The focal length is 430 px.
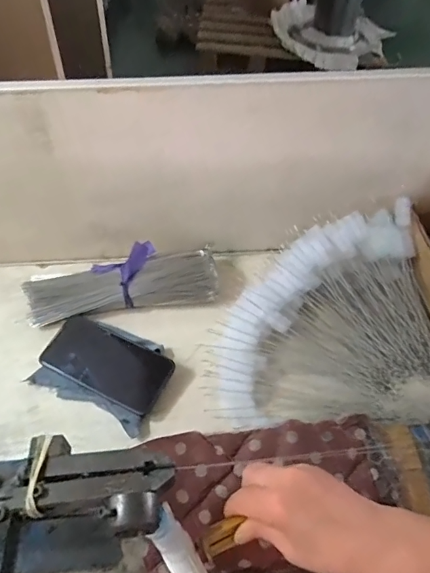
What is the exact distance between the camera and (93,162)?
21.59 inches

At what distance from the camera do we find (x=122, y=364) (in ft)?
1.800

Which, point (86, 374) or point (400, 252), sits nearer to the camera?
point (86, 374)

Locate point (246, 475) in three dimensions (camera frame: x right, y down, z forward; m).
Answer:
(0.026, 0.156, 0.358)

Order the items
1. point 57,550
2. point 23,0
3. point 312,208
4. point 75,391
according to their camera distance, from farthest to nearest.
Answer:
point 23,0 > point 312,208 > point 75,391 > point 57,550

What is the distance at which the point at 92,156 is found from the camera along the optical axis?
0.541m

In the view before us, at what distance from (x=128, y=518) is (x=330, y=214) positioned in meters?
0.481

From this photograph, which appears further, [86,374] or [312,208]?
[312,208]

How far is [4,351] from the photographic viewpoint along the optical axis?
57.3 cm

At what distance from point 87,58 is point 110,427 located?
228.4cm

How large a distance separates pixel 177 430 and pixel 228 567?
0.150m

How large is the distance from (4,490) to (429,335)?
509 millimetres

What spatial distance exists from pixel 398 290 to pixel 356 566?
383 millimetres

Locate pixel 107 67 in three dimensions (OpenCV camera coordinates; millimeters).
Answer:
(-584, -1196, 2359)

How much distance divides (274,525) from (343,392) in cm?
25.1

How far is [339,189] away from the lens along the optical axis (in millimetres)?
638

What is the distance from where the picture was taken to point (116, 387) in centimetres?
53.7

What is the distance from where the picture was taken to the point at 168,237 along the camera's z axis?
656mm

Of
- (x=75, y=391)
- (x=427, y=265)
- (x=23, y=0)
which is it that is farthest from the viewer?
(x=23, y=0)

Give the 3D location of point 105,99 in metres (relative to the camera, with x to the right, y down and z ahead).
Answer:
(-0.126, -0.214, 0.497)

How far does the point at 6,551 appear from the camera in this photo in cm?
38.8

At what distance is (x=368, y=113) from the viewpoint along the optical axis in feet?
1.948

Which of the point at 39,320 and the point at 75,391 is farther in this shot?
the point at 39,320
